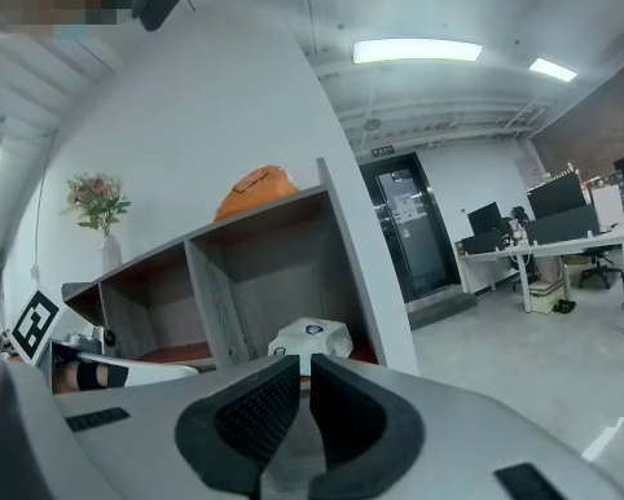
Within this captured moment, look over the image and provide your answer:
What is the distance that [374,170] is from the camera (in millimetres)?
3313

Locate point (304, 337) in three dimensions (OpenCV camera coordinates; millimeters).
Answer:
(-12, 144, 304)

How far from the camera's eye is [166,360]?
12.20 inches

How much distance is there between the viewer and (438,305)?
2.755 m

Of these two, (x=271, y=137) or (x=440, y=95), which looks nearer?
(x=271, y=137)

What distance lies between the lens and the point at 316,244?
0.416 m

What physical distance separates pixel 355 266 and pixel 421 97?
9.573ft

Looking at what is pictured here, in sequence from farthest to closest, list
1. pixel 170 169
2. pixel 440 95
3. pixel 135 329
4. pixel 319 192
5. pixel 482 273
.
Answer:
pixel 482 273 > pixel 440 95 > pixel 170 169 > pixel 135 329 > pixel 319 192

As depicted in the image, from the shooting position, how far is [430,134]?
2.838 m

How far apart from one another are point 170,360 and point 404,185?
3764 millimetres

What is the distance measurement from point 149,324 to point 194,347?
0.642ft

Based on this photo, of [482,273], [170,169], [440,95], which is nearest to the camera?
[170,169]

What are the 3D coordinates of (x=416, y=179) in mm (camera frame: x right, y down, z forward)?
(1878, -1287, 3218)

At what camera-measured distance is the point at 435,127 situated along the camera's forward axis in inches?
107.67

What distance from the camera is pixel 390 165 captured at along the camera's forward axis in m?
3.292

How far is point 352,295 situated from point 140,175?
731mm

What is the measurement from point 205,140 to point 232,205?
0.326 metres

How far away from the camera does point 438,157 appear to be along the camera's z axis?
3126 millimetres

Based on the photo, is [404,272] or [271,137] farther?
[404,272]

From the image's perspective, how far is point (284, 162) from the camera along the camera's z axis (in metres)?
0.447

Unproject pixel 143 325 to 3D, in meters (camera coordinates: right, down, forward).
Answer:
(-0.465, 0.204, 0.414)

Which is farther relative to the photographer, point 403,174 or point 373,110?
point 403,174

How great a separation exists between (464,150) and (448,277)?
8.174 ft
